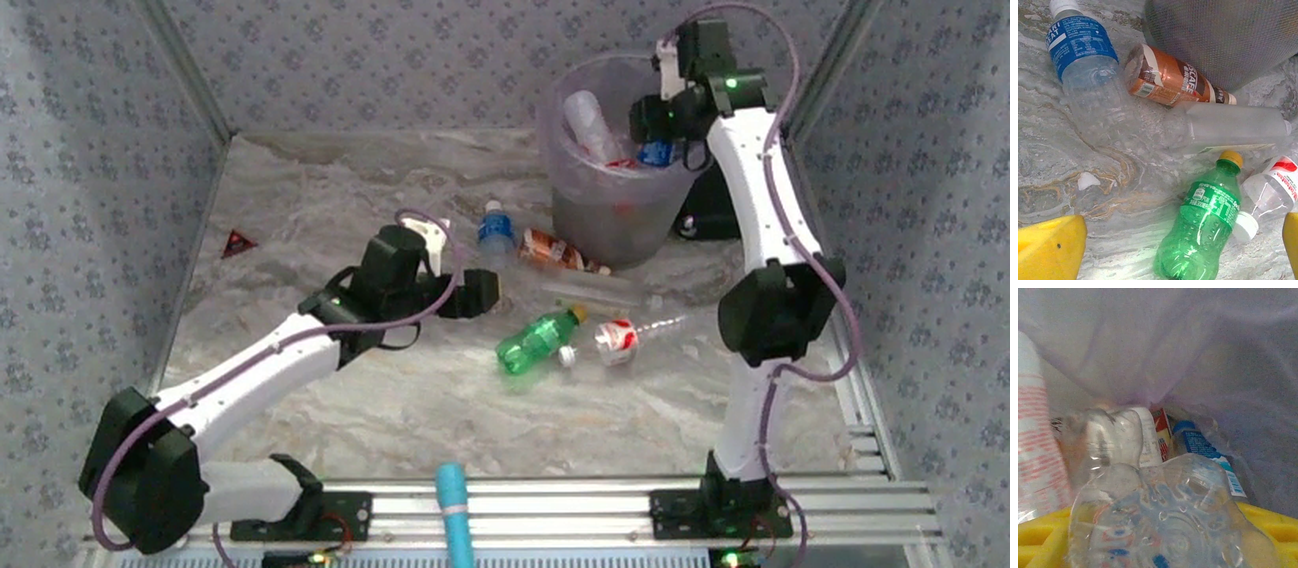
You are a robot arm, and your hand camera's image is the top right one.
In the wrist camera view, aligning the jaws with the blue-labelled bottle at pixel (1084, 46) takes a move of 9.4 centimetres to the left and 5.9 centimetres up.
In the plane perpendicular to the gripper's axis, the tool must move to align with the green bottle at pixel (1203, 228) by 2.0 centimetres to the right and 10.1 centimetres down.
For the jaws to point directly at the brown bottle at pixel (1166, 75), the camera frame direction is up.
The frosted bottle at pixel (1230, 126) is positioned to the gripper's right.
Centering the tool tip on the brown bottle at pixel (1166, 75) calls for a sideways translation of 1.9 centimetres to the left.
